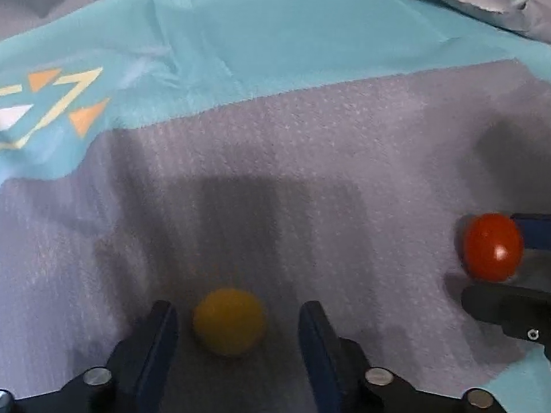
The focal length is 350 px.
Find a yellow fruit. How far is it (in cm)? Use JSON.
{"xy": [229, 322], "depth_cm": 11.8}
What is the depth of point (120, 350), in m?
0.087
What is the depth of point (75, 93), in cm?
21.3
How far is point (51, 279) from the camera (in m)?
0.124
